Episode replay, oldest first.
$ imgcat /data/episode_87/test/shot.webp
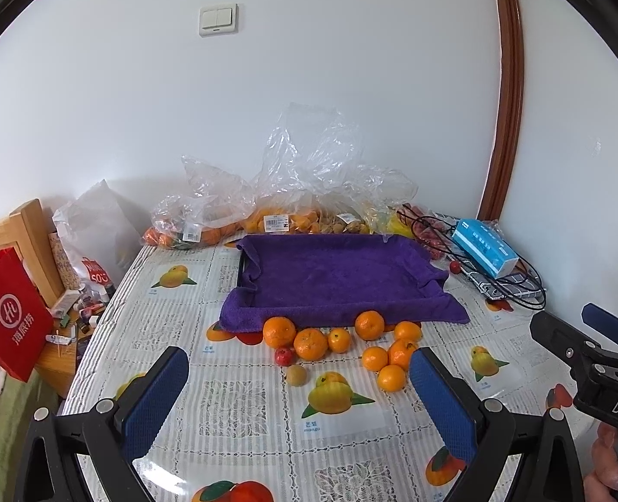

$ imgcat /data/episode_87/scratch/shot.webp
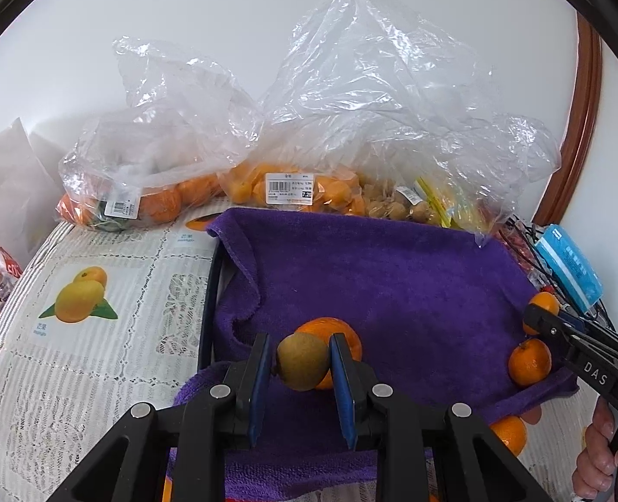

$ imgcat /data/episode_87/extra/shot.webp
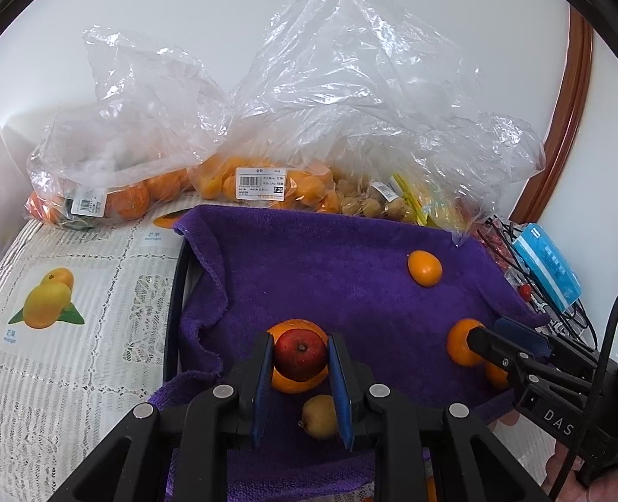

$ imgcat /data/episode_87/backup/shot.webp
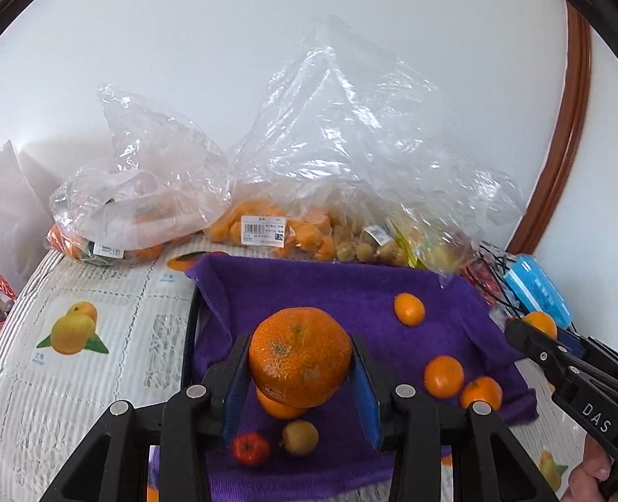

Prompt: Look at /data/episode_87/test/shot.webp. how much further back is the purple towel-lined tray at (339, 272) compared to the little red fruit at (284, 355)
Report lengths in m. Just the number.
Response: 0.174

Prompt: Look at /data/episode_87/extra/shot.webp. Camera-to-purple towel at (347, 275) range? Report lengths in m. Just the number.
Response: 0.237

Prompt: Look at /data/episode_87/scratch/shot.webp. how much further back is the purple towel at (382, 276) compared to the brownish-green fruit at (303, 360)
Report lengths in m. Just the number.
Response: 0.142

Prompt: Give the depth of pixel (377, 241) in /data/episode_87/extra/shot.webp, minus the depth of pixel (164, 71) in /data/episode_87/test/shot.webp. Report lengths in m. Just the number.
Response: -0.179

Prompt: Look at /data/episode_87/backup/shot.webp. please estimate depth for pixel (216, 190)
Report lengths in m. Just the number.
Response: 0.206

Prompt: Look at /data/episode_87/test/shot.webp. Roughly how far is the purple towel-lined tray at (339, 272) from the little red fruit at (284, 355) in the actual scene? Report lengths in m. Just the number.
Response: 0.213

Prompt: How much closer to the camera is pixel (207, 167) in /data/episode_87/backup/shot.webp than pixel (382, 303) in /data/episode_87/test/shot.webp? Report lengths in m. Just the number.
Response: 0.166

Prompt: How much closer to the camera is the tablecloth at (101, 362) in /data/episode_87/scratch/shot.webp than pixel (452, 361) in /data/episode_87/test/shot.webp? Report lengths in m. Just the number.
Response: 0.189

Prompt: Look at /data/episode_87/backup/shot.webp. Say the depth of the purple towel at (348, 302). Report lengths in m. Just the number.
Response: 0.287

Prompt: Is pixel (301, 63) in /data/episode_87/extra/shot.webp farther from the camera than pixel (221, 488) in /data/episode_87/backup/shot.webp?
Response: Yes

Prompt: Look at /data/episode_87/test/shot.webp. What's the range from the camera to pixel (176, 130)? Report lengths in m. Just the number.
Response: 0.540

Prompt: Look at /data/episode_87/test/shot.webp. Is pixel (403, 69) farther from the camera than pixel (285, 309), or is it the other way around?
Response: pixel (403, 69)

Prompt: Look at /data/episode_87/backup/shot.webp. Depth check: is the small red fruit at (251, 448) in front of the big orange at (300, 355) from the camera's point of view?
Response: No

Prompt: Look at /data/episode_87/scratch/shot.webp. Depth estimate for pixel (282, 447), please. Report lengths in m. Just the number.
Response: 0.112

